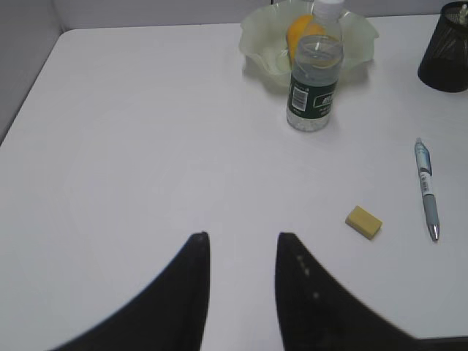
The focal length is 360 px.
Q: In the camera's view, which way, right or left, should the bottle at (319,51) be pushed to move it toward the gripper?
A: Left
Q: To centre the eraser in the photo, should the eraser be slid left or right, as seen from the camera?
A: Left
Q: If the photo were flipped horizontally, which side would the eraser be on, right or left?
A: Left
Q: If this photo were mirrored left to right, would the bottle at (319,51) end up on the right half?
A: No
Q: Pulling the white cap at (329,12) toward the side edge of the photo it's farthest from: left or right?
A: Left
